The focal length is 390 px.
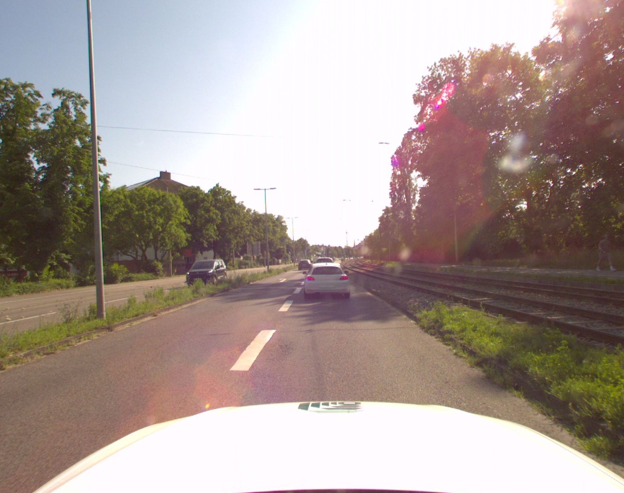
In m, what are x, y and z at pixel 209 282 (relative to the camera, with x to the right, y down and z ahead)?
(-5.50, 1.93, 20.83)

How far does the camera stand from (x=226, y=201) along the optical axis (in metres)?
63.6

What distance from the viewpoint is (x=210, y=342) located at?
7.33 m

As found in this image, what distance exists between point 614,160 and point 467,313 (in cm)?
2527

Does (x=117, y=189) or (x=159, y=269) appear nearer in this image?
(x=117, y=189)

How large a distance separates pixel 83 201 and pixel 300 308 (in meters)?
20.8

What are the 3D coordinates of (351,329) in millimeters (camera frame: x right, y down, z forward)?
(862, 1755, 8203)

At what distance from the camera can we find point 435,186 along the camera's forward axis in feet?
121

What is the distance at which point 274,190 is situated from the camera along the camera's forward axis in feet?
130

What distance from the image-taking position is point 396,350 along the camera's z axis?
20.9ft

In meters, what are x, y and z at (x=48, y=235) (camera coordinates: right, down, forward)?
(-17.22, -0.70, 25.85)

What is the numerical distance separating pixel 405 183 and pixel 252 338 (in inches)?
2684

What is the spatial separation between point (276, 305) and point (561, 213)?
26163 mm

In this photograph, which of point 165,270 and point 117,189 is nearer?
point 117,189

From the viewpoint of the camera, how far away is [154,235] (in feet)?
136

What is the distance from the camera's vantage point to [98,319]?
31.6 ft

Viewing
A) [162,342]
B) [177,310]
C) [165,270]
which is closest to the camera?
[162,342]

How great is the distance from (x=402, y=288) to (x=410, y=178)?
5861cm

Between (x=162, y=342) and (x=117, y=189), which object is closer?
(x=162, y=342)

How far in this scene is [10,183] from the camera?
24.7 meters

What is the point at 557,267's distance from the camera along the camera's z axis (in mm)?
21996

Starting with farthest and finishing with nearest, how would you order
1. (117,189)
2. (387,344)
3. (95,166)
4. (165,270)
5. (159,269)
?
1. (165,270)
2. (159,269)
3. (117,189)
4. (95,166)
5. (387,344)

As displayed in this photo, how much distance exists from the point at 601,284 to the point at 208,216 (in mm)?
49774
